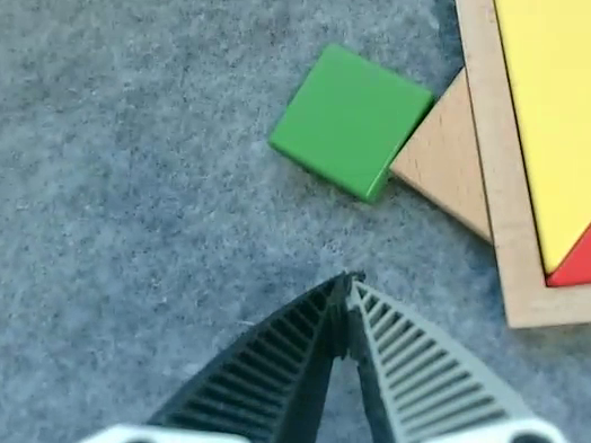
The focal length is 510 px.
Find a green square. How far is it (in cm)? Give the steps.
Position in the image: (344, 127)
Edges: (319, 174), (381, 68)
Apparent span = √((381 − 319)² + (174 − 68)²) = 123 px
Real span ≈ 3.5 cm
Depth = focal length × real span / apparent span = 510 × 3.5 / 123 = 14.5 cm
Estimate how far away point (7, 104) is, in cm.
19.7
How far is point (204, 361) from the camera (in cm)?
15.6
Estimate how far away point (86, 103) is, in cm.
18.6
